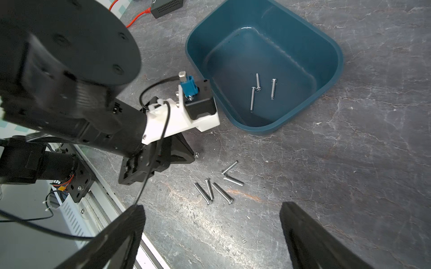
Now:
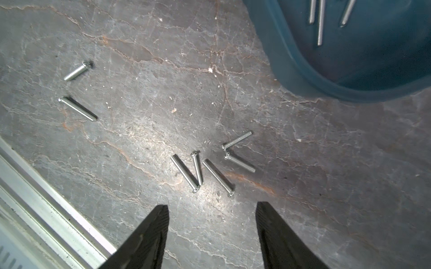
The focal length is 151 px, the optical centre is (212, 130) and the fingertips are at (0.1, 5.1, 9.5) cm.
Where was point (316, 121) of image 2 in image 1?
[274, 148]
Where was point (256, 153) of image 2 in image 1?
[242, 174]
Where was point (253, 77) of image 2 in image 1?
[234, 131]
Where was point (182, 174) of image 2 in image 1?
[201, 195]
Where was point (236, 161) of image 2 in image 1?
[230, 180]
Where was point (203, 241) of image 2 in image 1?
[217, 244]
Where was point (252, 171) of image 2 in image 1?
[241, 185]
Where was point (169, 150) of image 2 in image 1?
[193, 180]
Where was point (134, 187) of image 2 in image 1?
[174, 208]
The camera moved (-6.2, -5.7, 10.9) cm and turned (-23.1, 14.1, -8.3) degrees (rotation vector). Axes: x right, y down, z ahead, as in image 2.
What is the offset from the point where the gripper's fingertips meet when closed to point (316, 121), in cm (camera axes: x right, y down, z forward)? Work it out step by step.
Match in image 1: (274, 148)
Lens distortion: small
With the camera's turn undone = (274, 148) rotated by (23.1, -14.1, 8.3) degrees = (236, 93)
Disparity in x = 236 - 316 = -80 px
Pixels from centre = 236 - 212 = 24 px
Depth = (focal length · move right - pixels from centre · move ahead) / disparity = (151 · (-6.2) - 24 · 10.9) / (-80) = (-936.2 - 261.6) / (-80) = -1197.8 / (-80) = 15.0 cm
Right of the camera = (x - centre x) · depth / focal length = (316 - 212) · 15.0 / 151 = 10.3 cm
Down from the camera = (y - centre y) · depth / focal length = (121 - 130) · 15.0 / 151 = -0.9 cm
From the fingertips = (right, down, depth) - fingertips = (10.3, -0.9, 15.0) - (0.1, 5.1, 9.5) = (10.2, -6.0, 5.5) cm
Between the fingers? no
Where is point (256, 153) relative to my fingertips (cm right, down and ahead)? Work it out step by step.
Match in image 1: (242, 174)
Lens distortion: small
With the camera's turn undone = (242, 174) rotated by (23.1, -14.1, 8.3) degrees = (202, 113)
Disparity in x = 202 - 256 = -54 px
Pixels from centre = 202 - 212 = -10 px
Depth = (focal length · move right - pixels from centre · move ahead) / disparity = (151 · (-6.2) - (-10) · 10.9) / (-54) = (-936.2 - (-109)) / (-54) = -827.2 / (-54) = 15.3 cm
Right of the camera = (x - centre x) · depth / focal length = (256 - 212) · 15.3 / 151 = 4.5 cm
Down from the camera = (y - centre y) · depth / focal length = (153 - 130) · 15.3 / 151 = 2.3 cm
From the fingertips = (right, down, depth) - fingertips = (4.5, 2.3, 15.3) - (0.1, 5.1, 9.5) = (4.4, -2.8, 5.8) cm
Between the fingers? no
